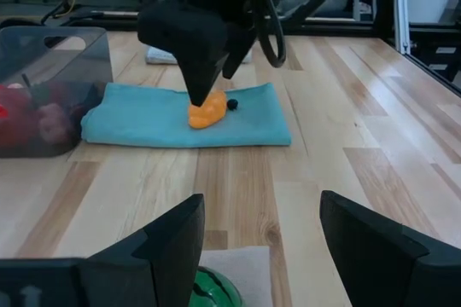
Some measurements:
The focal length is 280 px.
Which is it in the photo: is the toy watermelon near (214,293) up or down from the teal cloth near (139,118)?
down

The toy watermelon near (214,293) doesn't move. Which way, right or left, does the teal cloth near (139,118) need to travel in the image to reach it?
right

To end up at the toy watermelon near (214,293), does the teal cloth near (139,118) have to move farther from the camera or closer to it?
closer

